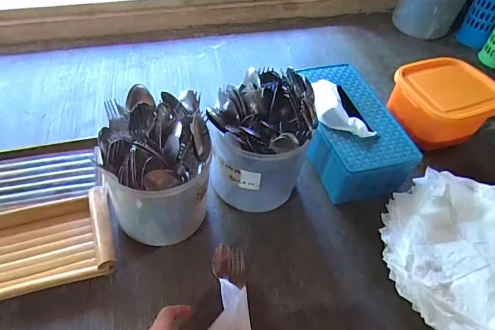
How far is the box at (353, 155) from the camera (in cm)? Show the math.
Edges: (315, 66), (386, 193)
True size ≈ 24.1 cm
Size in the image = √((386 − 315)² + (193 − 66)²) = 145 px
Focal length ≈ 380 px
Distance = focal length × true size ÷ size in the image = 380 × 24.1 ÷ 145 = 63.2 cm
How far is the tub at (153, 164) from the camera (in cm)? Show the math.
Edges: (142, 84), (142, 243)
True size ≈ 21.4 cm
Size in the image = 243 − 84 = 159 px
Distance = focal length × true size ÷ size in the image = 380 × 21.4 ÷ 159 = 51.1 cm
